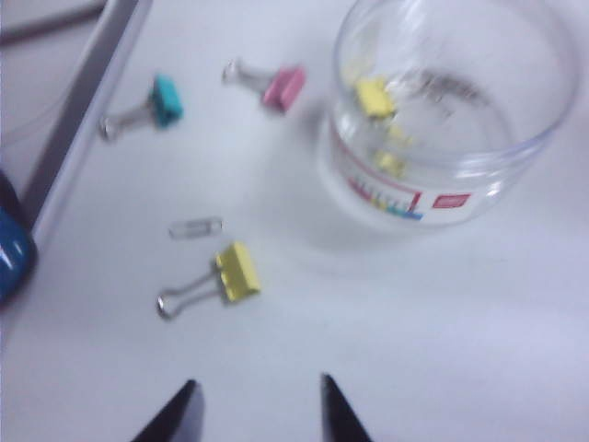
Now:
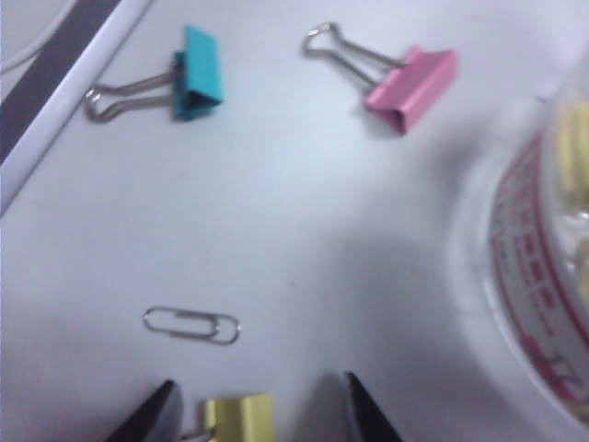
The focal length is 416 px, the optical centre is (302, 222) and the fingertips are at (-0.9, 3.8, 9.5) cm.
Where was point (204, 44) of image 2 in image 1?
[168, 80]
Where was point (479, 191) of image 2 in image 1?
[326, 133]
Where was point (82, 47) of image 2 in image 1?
[92, 93]
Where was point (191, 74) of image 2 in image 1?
[164, 99]
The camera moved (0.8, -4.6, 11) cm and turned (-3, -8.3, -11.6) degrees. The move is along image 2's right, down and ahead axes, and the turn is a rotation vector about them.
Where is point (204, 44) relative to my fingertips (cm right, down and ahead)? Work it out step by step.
Match in image 1: (168, 80)
Lens distortion: small
Without the rotation = (168, 80) rotated by (3, 8.3, 11.6) degrees = (262, 42)
Shift in x = 262 - 204 = 58 px
Pixels from centre = 262 - 302 = -40 px
Depth = (focal length * move right - pixels from centre * move ahead) / shift = (416 * 0.8 - (-40) * 11) / 58 = (332.8 - (-440)) / 58 = 772.8 / 58 = 13.3 cm
Right of the camera = (x - centre x) * depth / focal length = (204 - 302) * 13.3 / 416 = -3.1 cm
Down from the camera = (y - centre y) * depth / focal length = (44 - 222) * 13.3 / 416 = -5.7 cm
Offset = (right, down, depth) - fingertips = (-3.1, -5.7, 13.3) - (-0.9, 3.8, 9.5) = (-2.2, -9.5, 3.8) cm
Would closing now pinch that exact spot? no
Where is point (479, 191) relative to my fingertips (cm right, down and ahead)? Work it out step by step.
Match in image 1: (326, 133)
Lens distortion: small
Without the rotation = (326, 133) rotated by (3, 8.3, 11.6) degrees = (408, 121)
Shift in x = 408 - 479 = -71 px
Pixels from centre = 408 - 302 = 106 px
Depth = (focal length * move right - pixels from centre * move ahead) / shift = (416 * 0.8 - 106 * 11) / (-71) = (332.8 - 1166) / (-71) = -833.2 / (-71) = 11.7 cm
Right of the camera = (x - centre x) * depth / focal length = (479 - 302) * 11.7 / 416 = 5.0 cm
Down from the camera = (y - centre y) * depth / focal length = (191 - 222) * 11.7 / 416 = -0.9 cm
Offset = (right, down, depth) - fingertips = (5.0, -0.9, 11.7) - (-0.9, 3.8, 9.5) = (5.9, -4.7, 2.2) cm
Would closing now pinch that exact spot? no
